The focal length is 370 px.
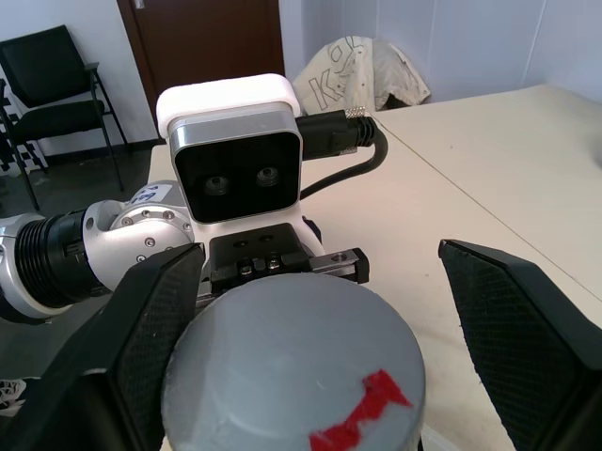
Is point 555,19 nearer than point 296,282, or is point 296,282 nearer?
point 296,282

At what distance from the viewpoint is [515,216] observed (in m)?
0.417

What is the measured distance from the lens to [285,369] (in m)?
0.068

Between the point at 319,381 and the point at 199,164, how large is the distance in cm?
7.8

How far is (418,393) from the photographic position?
6.5 cm

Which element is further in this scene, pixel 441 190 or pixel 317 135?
pixel 441 190

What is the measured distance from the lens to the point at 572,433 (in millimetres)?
60

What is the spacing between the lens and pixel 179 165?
117 millimetres

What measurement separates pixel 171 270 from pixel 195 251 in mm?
15

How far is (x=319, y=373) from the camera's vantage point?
67mm

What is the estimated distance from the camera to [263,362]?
0.229ft

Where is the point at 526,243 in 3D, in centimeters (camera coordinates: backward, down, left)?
(-37.9, 2.2, -23.2)

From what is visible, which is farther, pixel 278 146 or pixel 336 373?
pixel 278 146

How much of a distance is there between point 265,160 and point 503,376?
88 millimetres

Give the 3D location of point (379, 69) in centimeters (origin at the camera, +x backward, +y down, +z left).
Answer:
(-117.0, -48.0, -25.5)

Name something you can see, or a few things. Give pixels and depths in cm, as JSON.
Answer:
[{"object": "light-grey ribbed lid", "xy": [281, 363], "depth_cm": 7.0}]

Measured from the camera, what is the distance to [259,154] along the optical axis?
0.121 m

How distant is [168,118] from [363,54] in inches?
50.78
